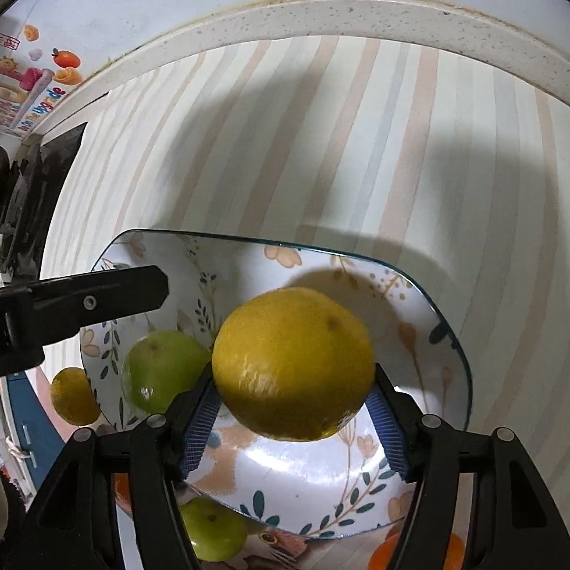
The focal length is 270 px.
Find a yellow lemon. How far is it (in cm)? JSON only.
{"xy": [293, 359], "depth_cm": 8.2}
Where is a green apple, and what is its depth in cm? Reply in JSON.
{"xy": [163, 365], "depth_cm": 10.9}
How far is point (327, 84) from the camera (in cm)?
14.7
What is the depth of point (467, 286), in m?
0.120
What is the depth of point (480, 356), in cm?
11.5
